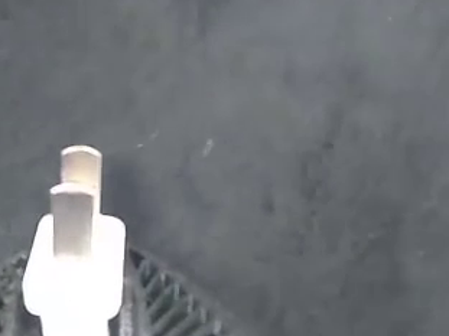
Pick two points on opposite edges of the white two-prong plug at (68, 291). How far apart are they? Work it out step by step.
Physical span ≈ 1.6 cm
Opposite edges: (24, 288), (122, 296)
Span in pixels = √((122 - 24)² + (296 - 288)²) = 98 px
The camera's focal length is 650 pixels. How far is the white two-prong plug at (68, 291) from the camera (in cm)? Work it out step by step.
Distance = focal length · physical span / span in pixels = 650 · 1.6 / 98 = 10.6 cm
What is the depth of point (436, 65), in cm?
12.8
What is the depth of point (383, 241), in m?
0.134
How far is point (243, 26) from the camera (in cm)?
12.0
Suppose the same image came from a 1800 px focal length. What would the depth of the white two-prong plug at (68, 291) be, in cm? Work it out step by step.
Distance = focal length · physical span / span in pixels = 1800 · 1.6 / 98 = 29.4 cm
